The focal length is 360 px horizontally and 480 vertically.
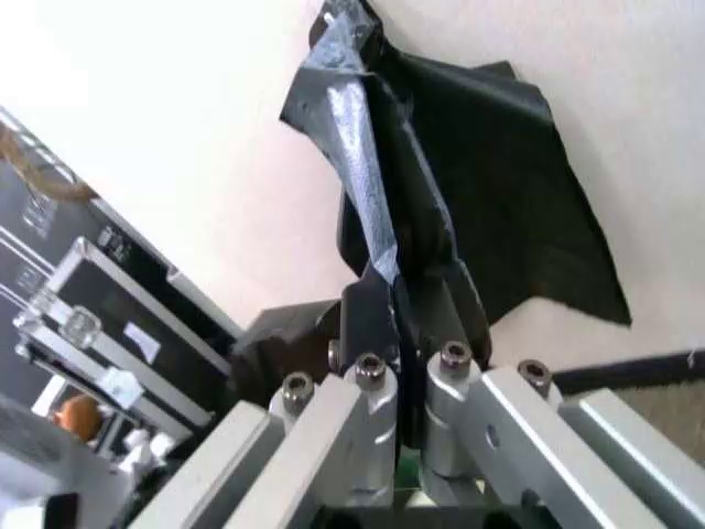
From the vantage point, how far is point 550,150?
1.103 feet

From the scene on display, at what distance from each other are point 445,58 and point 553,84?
0.361 ft

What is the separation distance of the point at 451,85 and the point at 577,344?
1.359 feet

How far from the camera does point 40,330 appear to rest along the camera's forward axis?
0.938 metres

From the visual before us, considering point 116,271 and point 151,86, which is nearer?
point 151,86

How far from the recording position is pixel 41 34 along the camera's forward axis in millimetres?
503

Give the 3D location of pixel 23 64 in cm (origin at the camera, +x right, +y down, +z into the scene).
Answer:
(-50.3, -23.1, 54.3)

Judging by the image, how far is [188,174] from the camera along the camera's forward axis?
0.598 metres

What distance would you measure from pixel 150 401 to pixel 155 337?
14.6cm

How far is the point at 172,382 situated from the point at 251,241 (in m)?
0.689

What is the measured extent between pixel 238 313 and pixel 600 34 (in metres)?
0.746

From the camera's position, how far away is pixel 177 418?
1.130 metres

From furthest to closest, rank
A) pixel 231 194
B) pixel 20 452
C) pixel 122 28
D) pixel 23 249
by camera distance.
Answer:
pixel 23 249, pixel 20 452, pixel 231 194, pixel 122 28

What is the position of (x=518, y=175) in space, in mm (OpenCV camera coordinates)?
(174, -70, 373)

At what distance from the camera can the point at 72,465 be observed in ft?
4.674

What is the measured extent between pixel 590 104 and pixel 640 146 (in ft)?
0.215

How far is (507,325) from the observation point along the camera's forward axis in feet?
1.957

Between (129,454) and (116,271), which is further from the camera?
(129,454)

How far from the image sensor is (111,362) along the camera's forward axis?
3.391 ft

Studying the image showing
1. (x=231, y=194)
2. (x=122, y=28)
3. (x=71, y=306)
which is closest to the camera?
(x=122, y=28)

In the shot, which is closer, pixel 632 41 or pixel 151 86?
pixel 632 41

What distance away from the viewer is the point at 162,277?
129.0 centimetres

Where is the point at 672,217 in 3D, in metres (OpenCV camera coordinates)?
(0.366, -0.041, 0.406)
